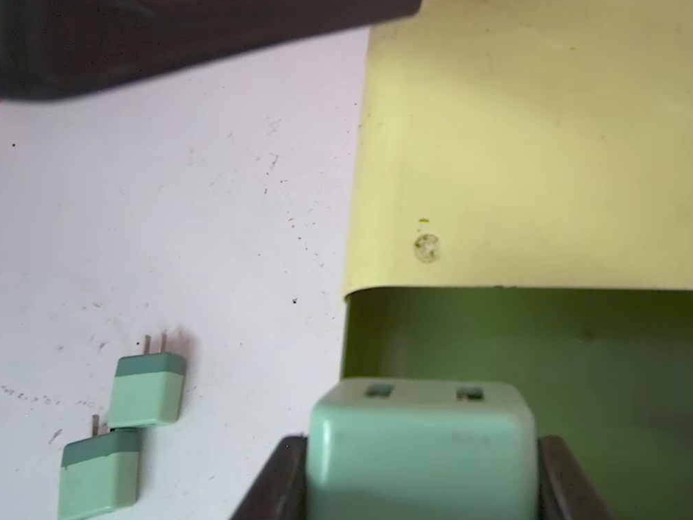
Query: Between the spot at (146, 215) and the spot at (240, 408), which is at greater depth?
Result: The spot at (146, 215)
Query: Please estimate how far the spot at (43, 455) lies from the spot at (146, 215). [m]
Result: Around 0.182m
Query: What's the distance to the spot at (405, 166) from the camera position? [m]
Result: Around 0.166m
Query: Let me know the depth of the spot at (506, 23). [m]
Result: Around 0.177m
Query: Estimate depth: the spot at (389, 198). [m]
Result: Around 0.163m
Query: does the spot at (43, 455) exceed 0.3m in distance from the camera
(yes/no)
Result: Yes
Query: Measure how far the spot at (506, 23) and the spot at (240, 408) are from each other. [m]
Result: Around 0.314m
Query: Distance between the spot at (389, 198) and the spot at (441, 75) please
[m]
Result: Around 0.054m
